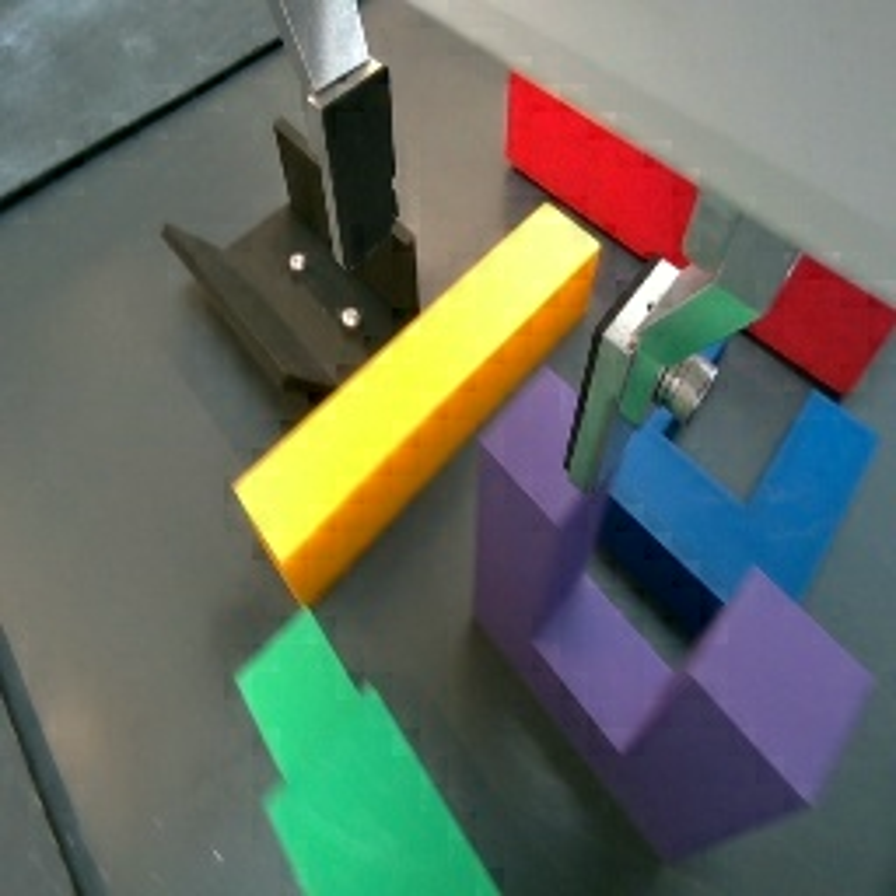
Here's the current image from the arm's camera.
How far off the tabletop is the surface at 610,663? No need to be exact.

It's 3 centimetres up.

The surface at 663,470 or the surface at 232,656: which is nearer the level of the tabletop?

It's the surface at 232,656.

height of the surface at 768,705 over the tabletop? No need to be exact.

It's 10 centimetres up.

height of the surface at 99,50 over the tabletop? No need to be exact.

It's 3 centimetres up.

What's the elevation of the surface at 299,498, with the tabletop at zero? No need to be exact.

It's 4 centimetres up.

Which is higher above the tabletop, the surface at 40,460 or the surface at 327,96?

The surface at 327,96 is higher.

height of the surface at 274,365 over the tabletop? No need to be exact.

It's 4 centimetres up.

